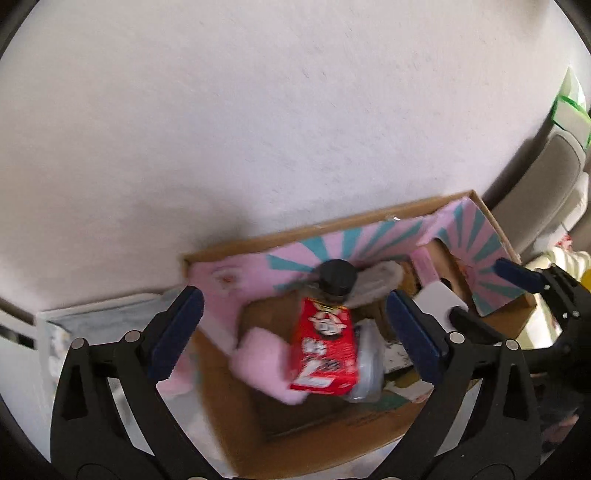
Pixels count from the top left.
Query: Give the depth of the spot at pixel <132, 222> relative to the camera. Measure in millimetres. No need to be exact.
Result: 142 mm
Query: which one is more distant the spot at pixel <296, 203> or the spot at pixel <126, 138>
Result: The spot at pixel <296, 203>
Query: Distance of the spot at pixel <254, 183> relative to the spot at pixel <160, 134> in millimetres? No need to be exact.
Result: 74 mm
